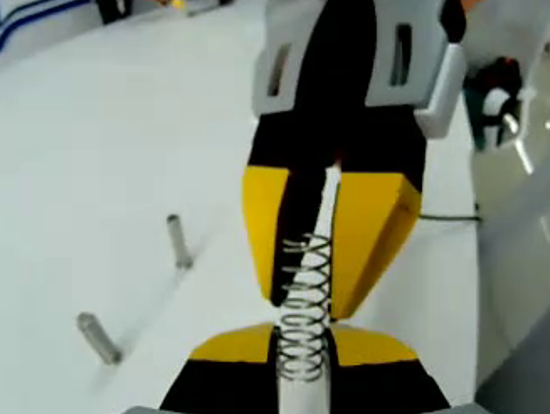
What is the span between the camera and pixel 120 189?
1.297ft

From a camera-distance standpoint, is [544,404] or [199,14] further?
[199,14]

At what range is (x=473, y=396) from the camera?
0.21 meters

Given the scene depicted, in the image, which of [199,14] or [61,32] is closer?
[199,14]

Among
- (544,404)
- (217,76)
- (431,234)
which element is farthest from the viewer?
(217,76)

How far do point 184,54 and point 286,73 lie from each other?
0.75m

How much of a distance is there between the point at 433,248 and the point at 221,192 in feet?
0.77

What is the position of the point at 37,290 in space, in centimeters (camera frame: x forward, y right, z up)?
(28.0, -22.4, -8.6)

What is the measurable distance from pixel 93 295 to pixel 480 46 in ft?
4.32

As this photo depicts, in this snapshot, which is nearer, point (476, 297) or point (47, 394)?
point (47, 394)

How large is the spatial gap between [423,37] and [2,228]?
447 millimetres

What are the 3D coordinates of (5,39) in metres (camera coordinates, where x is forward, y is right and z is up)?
(1.530, -1.661, 0.928)

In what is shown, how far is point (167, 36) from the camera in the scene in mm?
925

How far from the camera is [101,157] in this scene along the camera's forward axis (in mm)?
444

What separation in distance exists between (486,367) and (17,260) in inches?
17.87

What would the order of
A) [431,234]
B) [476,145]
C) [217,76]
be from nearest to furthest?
[431,234], [217,76], [476,145]

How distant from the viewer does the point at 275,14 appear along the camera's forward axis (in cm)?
14.1

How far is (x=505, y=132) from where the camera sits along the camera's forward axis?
100.1 cm

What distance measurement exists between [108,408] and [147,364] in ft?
0.16

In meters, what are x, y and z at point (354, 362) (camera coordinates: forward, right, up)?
(0.086, 0.020, -0.042)

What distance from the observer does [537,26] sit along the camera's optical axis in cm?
81.3

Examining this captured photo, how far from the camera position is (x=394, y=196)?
0.10m

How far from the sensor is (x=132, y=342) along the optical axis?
10.03 inches
